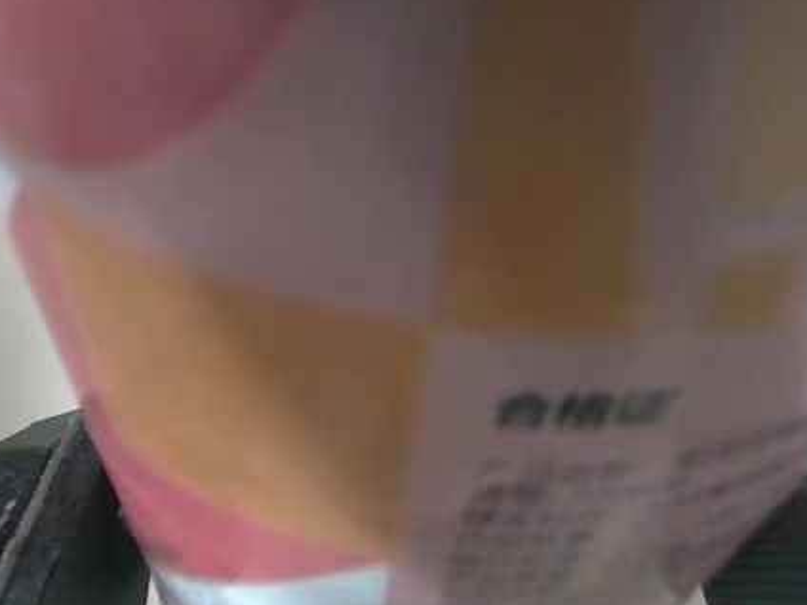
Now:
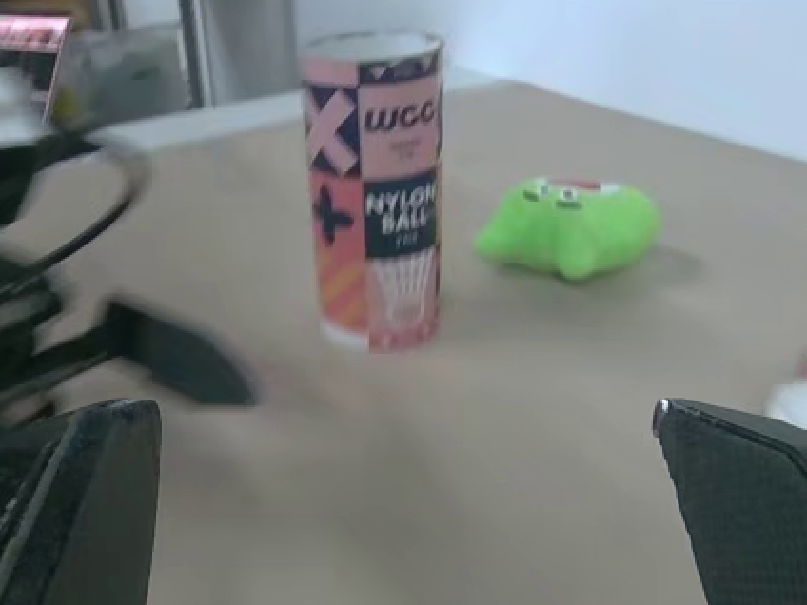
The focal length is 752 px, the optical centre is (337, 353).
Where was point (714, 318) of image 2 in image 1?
out of view
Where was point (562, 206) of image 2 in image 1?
out of view
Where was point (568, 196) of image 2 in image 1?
out of view
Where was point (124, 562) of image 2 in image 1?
on the gripper
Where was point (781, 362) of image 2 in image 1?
out of view
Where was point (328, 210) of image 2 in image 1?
out of view
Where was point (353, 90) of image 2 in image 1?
out of view
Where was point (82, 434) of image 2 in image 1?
on the gripper
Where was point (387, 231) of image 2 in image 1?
out of view
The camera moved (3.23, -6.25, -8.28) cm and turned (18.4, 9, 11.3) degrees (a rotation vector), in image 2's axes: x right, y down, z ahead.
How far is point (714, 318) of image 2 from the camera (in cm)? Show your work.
Match in image 1: out of view, so can't triangulate
Depth ≈ 38.4 cm
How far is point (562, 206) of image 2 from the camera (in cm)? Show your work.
Match in image 1: out of view, so can't triangulate
Depth ≈ 41.3 cm
